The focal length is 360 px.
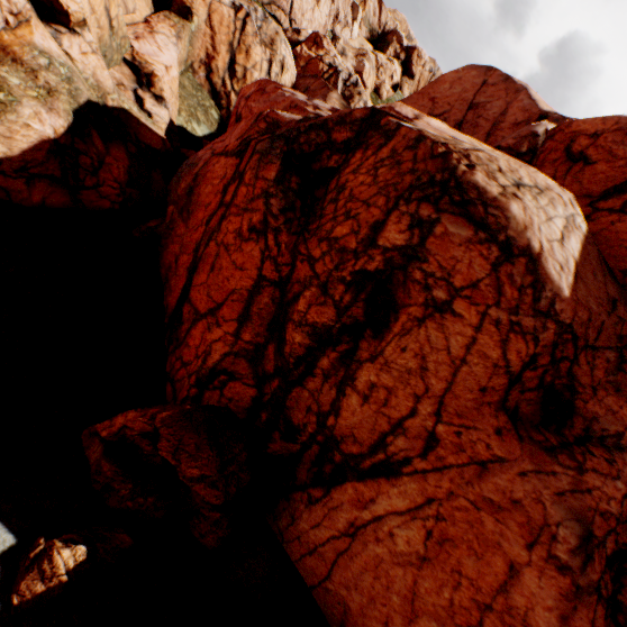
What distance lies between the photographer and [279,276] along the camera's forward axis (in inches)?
412

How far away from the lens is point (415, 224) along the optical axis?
9.27 m

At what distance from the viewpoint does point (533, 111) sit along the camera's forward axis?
1098 inches

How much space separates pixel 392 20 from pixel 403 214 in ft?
230

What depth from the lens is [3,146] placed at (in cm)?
1316

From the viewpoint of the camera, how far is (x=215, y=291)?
11.7 meters

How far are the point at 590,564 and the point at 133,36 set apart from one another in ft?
108

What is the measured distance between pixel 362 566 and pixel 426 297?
25.1 feet

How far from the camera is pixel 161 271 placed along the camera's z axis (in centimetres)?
1610

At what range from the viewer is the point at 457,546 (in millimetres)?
9140

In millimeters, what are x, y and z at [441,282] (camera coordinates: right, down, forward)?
(3149, -758, 9113)

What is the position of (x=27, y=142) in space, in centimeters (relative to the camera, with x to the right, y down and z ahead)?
(-1106, -659, 1356)

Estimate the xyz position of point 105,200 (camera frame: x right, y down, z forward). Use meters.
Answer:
(-9.50, -5.11, 16.05)

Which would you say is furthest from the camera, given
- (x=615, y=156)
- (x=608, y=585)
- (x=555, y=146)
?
(x=555, y=146)

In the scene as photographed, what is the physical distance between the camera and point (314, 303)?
9.83m

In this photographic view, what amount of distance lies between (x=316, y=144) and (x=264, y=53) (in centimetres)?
2439

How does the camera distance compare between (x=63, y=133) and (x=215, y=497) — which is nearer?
(x=215, y=497)

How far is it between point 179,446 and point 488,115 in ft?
114

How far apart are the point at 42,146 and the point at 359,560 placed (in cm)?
1849

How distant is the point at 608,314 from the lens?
956 centimetres

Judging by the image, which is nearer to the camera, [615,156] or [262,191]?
[262,191]

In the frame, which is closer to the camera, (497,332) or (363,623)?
(497,332)

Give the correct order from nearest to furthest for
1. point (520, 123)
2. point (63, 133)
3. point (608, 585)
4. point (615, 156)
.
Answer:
point (608, 585) < point (63, 133) < point (615, 156) < point (520, 123)
